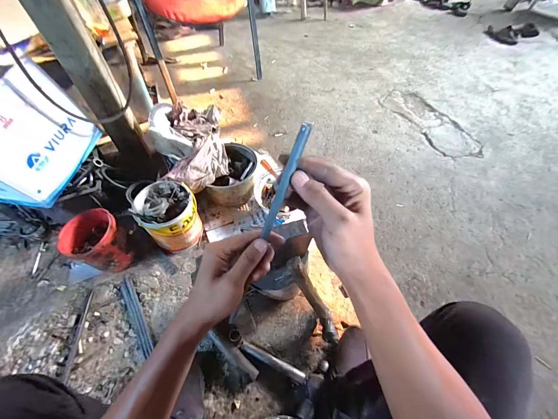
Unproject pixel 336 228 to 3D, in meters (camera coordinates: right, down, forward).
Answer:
(0.049, 0.016, 0.218)

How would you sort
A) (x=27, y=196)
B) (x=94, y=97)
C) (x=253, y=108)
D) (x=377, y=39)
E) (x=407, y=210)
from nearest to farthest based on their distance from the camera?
1. (x=27, y=196)
2. (x=94, y=97)
3. (x=407, y=210)
4. (x=253, y=108)
5. (x=377, y=39)

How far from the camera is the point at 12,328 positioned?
0.770 m

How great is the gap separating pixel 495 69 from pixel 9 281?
2.854 meters

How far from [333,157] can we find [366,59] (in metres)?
1.050

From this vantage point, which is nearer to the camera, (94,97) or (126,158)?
(94,97)

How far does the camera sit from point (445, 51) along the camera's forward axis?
195.1 cm

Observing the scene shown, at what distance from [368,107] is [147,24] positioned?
1188 mm

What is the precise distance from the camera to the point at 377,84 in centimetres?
160.9

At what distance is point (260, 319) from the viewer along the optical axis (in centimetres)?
79.5

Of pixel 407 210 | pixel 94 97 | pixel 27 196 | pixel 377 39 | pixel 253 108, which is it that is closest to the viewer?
pixel 27 196

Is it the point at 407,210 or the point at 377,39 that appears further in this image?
the point at 377,39

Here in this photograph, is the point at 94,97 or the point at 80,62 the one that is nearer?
the point at 80,62

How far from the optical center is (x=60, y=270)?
2.864 ft

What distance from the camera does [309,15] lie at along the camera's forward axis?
2294 mm

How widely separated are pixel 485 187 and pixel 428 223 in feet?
1.214

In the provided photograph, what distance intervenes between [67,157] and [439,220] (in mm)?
1344

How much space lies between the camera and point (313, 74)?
1673 millimetres

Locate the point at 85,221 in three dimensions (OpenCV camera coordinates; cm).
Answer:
(-61.7, 3.7, 81.3)

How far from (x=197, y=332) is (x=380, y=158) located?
1.167m

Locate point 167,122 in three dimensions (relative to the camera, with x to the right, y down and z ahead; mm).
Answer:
(-441, -344, 1007)

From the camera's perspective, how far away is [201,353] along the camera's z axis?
73.2cm

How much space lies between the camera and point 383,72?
1.696 metres
